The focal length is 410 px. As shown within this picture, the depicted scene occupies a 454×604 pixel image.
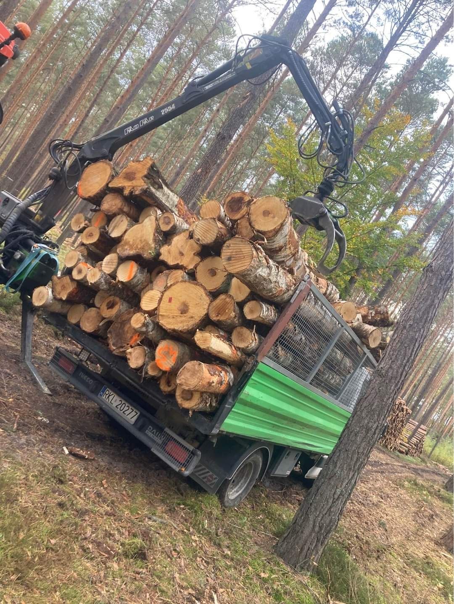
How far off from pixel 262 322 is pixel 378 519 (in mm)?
5553

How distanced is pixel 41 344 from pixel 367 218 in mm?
9064

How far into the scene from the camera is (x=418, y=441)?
19078 millimetres

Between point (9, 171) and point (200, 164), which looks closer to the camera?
point (200, 164)

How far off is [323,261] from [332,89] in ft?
60.6

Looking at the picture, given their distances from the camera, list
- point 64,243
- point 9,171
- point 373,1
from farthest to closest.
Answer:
point 64,243 → point 373,1 → point 9,171

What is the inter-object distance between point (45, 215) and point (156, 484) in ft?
11.7

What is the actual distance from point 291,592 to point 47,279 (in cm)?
415

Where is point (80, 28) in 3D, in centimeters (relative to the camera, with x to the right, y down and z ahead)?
(-814, -1525, 2292)

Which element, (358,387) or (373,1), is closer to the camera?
(358,387)

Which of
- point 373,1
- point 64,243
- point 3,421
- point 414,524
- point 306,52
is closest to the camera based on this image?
point 3,421

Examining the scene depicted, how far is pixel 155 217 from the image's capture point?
4316 mm

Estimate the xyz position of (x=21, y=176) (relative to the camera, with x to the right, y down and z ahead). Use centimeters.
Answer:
(-666, -407, 1335)

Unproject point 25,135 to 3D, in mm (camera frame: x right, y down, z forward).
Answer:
(-11339, -9345, 23094)

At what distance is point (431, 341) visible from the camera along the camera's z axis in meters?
27.6

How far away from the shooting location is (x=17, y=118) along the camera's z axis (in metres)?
33.9

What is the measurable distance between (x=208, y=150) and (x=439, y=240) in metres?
5.33

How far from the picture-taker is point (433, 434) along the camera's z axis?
38.0 meters

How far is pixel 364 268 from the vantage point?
11.0 m

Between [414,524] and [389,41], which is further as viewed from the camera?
[389,41]

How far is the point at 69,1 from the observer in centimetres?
2034

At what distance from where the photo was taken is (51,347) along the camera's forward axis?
660 cm

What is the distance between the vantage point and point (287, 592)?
3.57 m
